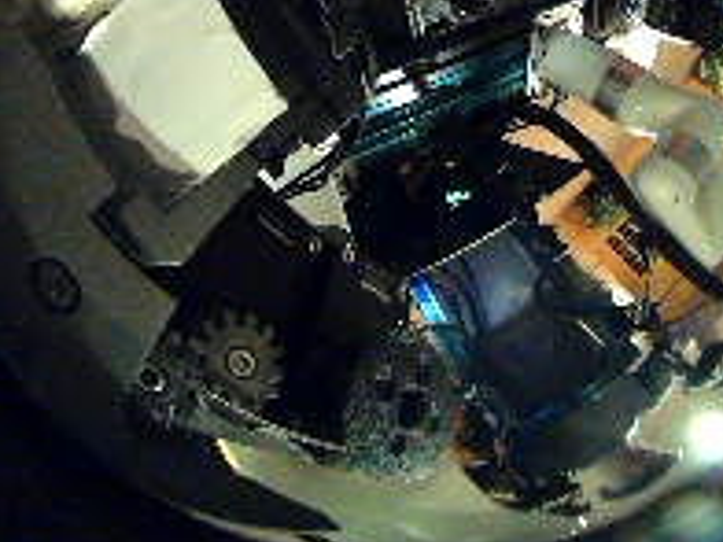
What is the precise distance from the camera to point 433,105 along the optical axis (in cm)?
33.5

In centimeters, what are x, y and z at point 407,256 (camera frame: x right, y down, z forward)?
(5.9, -1.8, 40.0)

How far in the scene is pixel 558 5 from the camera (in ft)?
0.69

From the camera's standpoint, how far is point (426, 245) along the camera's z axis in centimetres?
40.0

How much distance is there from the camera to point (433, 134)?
1.286 ft

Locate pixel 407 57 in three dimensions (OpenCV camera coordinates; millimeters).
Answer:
(51, -241, 262)

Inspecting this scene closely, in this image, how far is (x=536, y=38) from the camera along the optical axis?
258 millimetres

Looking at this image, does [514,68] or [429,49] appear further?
[514,68]

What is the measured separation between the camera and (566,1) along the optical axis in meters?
0.21

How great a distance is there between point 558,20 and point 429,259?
40.4 centimetres

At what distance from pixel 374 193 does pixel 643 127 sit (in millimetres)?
423

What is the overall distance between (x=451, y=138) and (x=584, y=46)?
26.2 cm

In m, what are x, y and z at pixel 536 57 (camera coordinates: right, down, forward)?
(0.273, -0.281, 0.287)

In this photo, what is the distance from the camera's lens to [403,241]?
42.8 cm

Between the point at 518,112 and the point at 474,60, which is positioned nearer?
the point at 474,60

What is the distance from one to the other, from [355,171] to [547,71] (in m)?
0.34

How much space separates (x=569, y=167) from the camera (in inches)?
14.06

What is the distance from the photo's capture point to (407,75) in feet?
0.92

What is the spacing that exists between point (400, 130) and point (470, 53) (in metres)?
0.15

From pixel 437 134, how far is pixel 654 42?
1.00m
